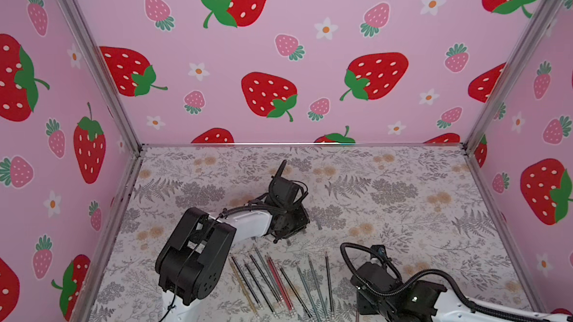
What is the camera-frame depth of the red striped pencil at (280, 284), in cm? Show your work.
Edges: (268, 256), (293, 312)
Real size ≈ 16.3 cm
Size in the image = √((293 − 268)² + (312 − 256)²) = 61 px
Focal length ≈ 350 px
Distance = focal length × real size / size in the image = 350 × 16.3 / 61 = 93.5 cm
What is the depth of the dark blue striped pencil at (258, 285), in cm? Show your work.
Edges: (242, 258), (273, 312)
Real size ≈ 16.5 cm
Size in the image = √((273 − 242)² + (312 − 258)²) = 62 px
Distance = focal length × real size / size in the image = 350 × 16.5 / 62 = 93.1 cm
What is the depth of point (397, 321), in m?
0.618
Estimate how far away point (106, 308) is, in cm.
88.3
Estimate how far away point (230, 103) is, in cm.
114.4
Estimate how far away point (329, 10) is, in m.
0.917
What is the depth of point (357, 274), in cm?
65.1
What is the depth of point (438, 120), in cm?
120.2
